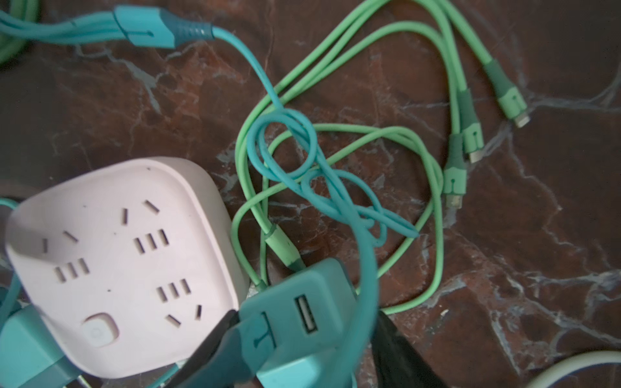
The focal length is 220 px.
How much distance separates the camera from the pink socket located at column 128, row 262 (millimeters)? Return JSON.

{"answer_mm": 105}

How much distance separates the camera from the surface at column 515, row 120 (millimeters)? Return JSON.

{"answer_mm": 122}

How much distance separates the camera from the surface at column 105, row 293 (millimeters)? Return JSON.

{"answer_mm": 107}

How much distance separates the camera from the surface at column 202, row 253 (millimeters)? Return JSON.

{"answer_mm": 105}

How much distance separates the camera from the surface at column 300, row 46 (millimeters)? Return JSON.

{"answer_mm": 118}

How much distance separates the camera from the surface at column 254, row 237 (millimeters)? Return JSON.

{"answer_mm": 135}

